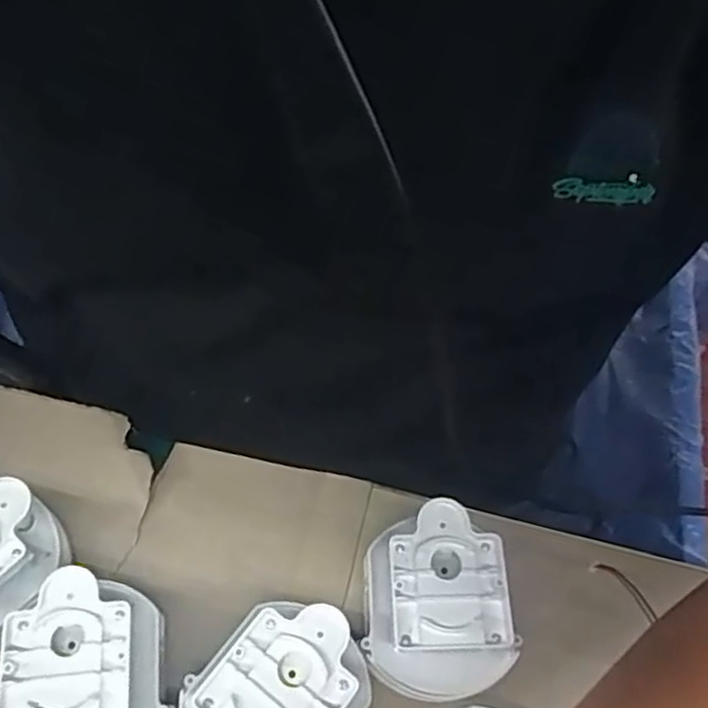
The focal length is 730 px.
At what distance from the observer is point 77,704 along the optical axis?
0.25m

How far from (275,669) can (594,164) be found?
199 millimetres

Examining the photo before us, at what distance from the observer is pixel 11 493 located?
280mm

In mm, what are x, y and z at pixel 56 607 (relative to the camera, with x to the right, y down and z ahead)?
(-108, 92, 263)

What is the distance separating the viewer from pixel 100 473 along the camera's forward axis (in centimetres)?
33.4

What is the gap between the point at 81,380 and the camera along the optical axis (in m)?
0.32

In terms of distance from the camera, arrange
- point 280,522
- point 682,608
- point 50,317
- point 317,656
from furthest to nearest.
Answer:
point 280,522 → point 50,317 → point 317,656 → point 682,608

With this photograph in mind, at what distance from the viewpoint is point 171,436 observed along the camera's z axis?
0.34 m

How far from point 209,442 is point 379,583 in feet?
0.35

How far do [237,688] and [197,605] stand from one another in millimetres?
66

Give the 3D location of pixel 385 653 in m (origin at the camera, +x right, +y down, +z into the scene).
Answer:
(0.012, 0.117, 0.281)

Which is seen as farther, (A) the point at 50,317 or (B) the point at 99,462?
(B) the point at 99,462

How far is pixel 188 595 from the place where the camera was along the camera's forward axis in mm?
315

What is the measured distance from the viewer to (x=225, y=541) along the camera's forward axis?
328 millimetres

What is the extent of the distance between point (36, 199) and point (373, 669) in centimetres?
21.6

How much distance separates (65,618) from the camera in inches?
10.30

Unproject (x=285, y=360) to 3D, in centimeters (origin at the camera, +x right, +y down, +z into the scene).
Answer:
(-2.9, 0.3, 31.1)

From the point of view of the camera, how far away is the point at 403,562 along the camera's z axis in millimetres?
283

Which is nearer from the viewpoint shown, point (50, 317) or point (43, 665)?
point (43, 665)

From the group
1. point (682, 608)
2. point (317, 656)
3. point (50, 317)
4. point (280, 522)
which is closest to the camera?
point (682, 608)

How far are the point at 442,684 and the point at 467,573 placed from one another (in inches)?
1.72

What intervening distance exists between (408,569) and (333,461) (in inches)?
3.11

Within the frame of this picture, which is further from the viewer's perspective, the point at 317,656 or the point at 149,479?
the point at 149,479
